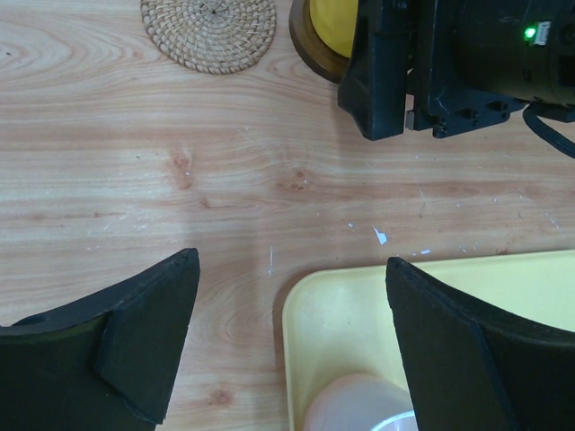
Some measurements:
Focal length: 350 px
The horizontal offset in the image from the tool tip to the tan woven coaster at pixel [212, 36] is 3 inches left.
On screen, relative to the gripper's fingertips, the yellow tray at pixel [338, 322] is lower.
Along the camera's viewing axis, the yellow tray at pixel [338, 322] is 11 inches out.
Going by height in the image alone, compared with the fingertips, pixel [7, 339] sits lower.
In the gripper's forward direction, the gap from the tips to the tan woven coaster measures 8 inches.
